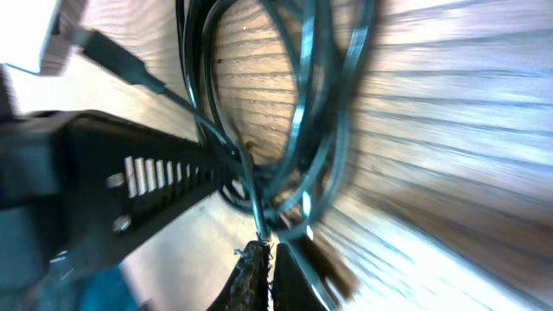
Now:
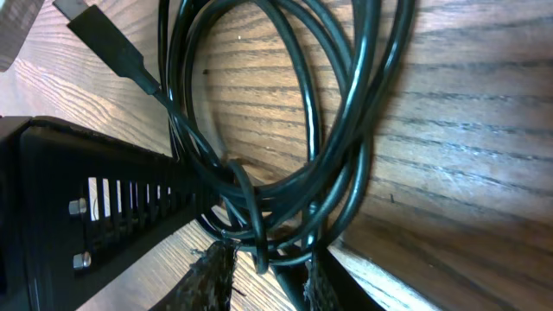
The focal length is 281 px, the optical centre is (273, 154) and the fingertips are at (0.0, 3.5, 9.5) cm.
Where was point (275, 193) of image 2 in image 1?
[271, 171]
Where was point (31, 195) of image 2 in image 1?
[78, 172]
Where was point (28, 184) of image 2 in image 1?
[75, 163]
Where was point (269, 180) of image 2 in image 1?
[272, 158]
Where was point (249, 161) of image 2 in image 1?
[259, 141]
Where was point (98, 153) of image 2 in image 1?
[131, 138]
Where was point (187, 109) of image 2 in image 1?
[205, 96]
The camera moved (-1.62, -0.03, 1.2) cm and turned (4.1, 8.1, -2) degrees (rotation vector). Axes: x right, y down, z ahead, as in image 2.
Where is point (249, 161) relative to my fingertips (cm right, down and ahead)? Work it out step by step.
Same point in image 1: (259, 141)
Lens distortion: small
Without the rotation = (259, 141) rotated by (-4.1, -8.1, 2) degrees = (219, 160)
Shift in x = 219 - 249 = -30 px
Pixels from centre = 219 - 273 = -54 px
Depth = (focal length * move right - pixels from centre * move ahead) / shift = (281 * (-1.62) - (-54) * 1.2) / (-30) = (-455.22 - (-64.8)) / (-30) = -390.42 / (-30) = 13.0 cm
Right of the camera = (x - centre x) * depth / focal length = (249 - 273) * 13.0 / 281 = -1.1 cm
Down from the camera = (y - centre y) * depth / focal length = (161 - 154) * 13.0 / 281 = 0.3 cm
From the fingertips = (right, down, depth) - fingertips = (-1.1, 0.3, 13.0) - (0.0, 3.5, 9.5) = (-1.1, -3.2, 3.5) cm
Is that point where the fingertips would close? no
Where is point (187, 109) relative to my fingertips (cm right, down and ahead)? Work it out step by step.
Same point in image 1: (205, 96)
Lens distortion: small
Without the rotation = (205, 96) rotated by (-4.1, -8.1, 2) degrees = (164, 111)
Shift in x = 164 - 187 = -23 px
Pixels from centre = 164 - 273 = -109 px
Depth = (focal length * move right - pixels from centre * move ahead) / shift = (281 * (-1.62) - (-109) * 1.2) / (-23) = (-455.22 - (-130.8)) / (-23) = -324.42 / (-23) = 14.1 cm
Right of the camera = (x - centre x) * depth / focal length = (187 - 273) * 14.1 / 281 = -4.3 cm
Down from the camera = (y - centre y) * depth / focal length = (109 - 154) * 14.1 / 281 = -2.3 cm
From the fingertips = (right, down, depth) - fingertips = (-4.3, -2.3, 14.1) - (0.0, 3.5, 9.5) = (-4.3, -5.8, 4.6) cm
Is that point where the fingertips would close? no
